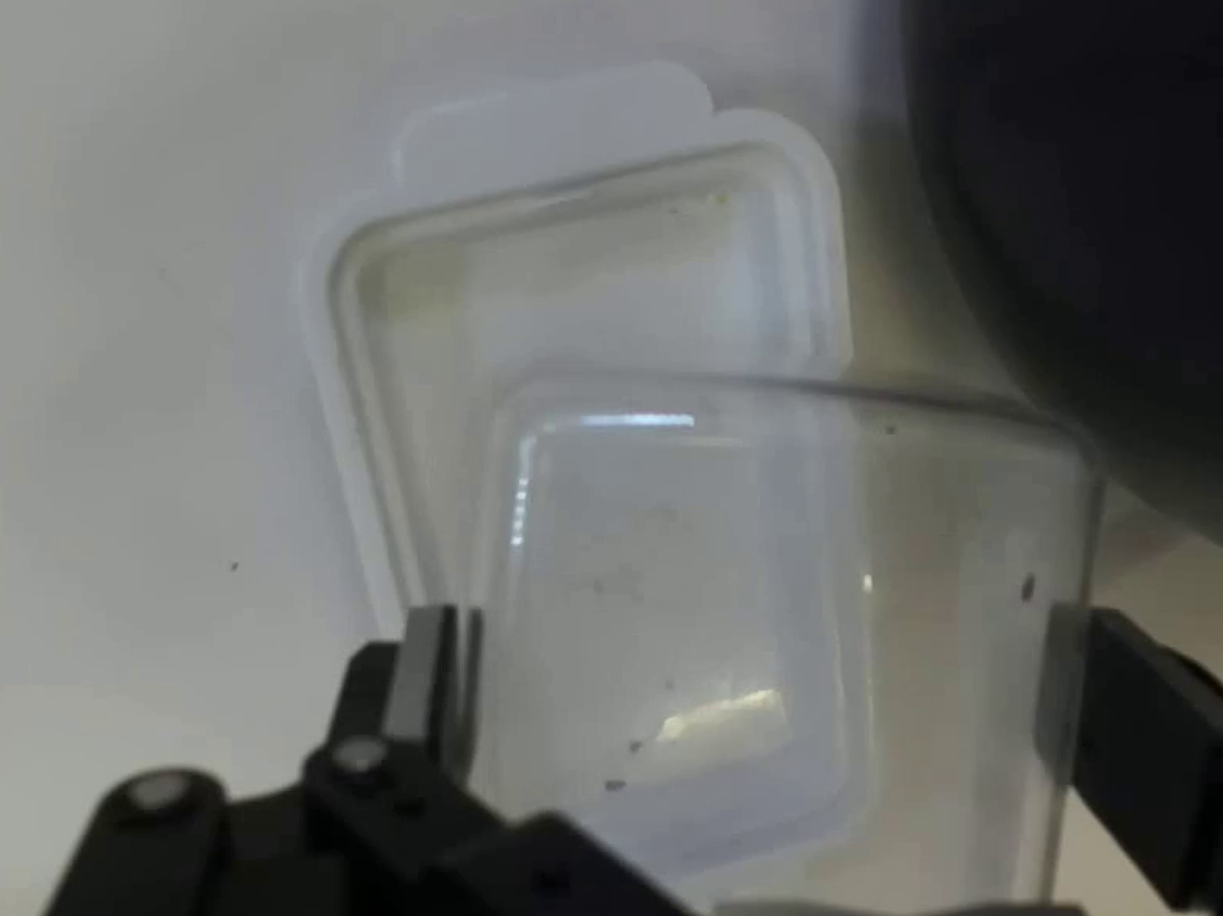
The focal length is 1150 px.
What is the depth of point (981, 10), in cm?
18.2
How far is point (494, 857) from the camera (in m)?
0.095
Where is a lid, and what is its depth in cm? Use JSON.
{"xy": [598, 227], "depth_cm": 23.3}
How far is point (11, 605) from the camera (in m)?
0.239
